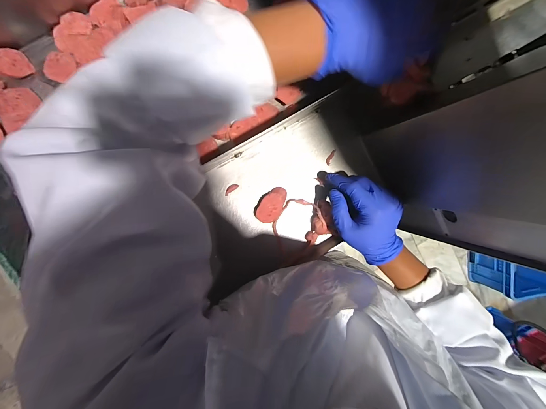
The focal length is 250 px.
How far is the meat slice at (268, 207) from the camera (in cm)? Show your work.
Edges: (282, 187), (260, 221)
Physical size ~ 6.1 cm
Size in pixels = sqrt((282 - 260)**2 + (221 - 187)**2) = 40 px
Distance = focal length * physical size / size in pixels = 250 * 6.1 / 40 = 38.1 cm
